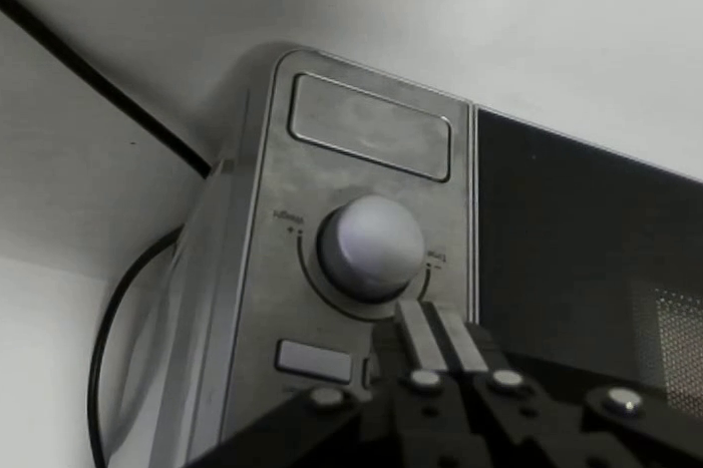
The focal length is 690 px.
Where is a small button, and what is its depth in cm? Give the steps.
Pixel: (314, 361)
Edge pixels: (277, 353), (352, 370)
Span in pixels = √((352 - 277)² + (370 - 353)²) = 77 px
True span ≈ 2.3 cm
Depth = focal length · true span / span in pixels = 690 · 2.3 / 77 = 20.6 cm
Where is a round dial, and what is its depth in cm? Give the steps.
Pixel: (373, 248)
Edge pixels: (321, 223), (419, 275)
Span in pixels = √((419 - 321)² + (275 - 223)²) = 111 px
True span ≈ 3.3 cm
Depth = focal length · true span / span in pixels = 690 · 3.3 / 111 = 20.5 cm
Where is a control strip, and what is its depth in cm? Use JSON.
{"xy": [287, 290], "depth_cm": 20.1}
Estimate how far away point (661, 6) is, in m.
0.222
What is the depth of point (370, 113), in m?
0.237
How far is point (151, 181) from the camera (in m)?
0.360
